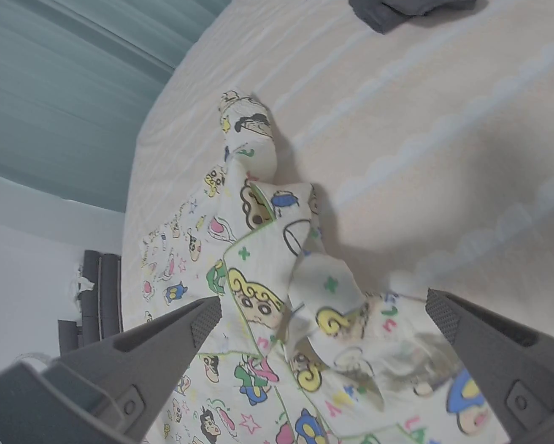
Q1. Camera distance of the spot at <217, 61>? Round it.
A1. About 47 centimeters.

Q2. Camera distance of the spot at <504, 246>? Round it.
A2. About 8 centimeters.

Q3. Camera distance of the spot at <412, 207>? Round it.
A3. About 13 centimeters.

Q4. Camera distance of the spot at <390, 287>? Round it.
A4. About 13 centimeters.

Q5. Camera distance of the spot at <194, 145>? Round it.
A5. About 41 centimeters.

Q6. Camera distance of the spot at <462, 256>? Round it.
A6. About 10 centimeters.

